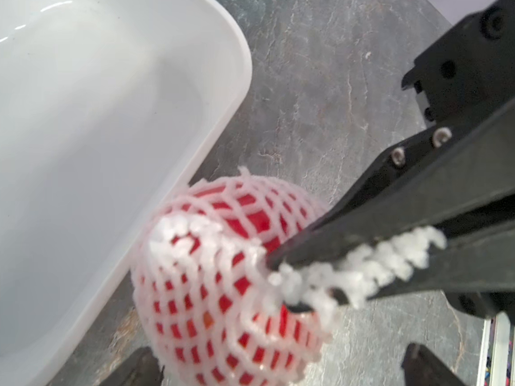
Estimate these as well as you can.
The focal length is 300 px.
Question: How far must the end effector move forward until its tips are level with the white tray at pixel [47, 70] (inches)?
Answer: ~6.1 inches

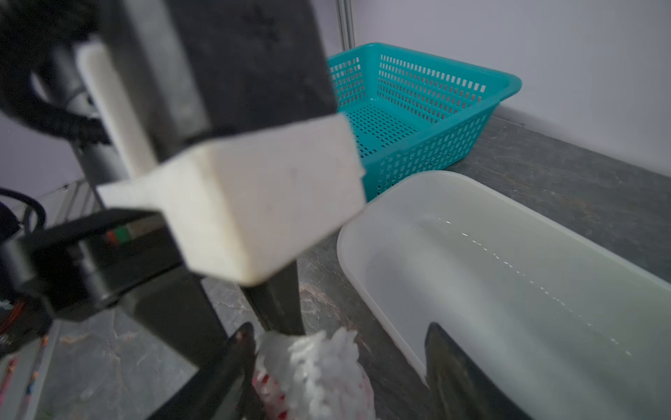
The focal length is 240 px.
Question: How far must the end effector move forward until its tips are level with the white tray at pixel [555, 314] (inches)?
Answer: ~3.1 inches

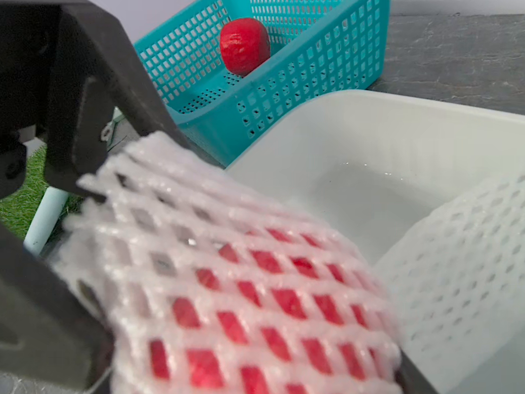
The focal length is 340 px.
Question: How far must the end effector move forward until its tips are level with the apple being worked (inches)?
Answer: ~16.6 inches

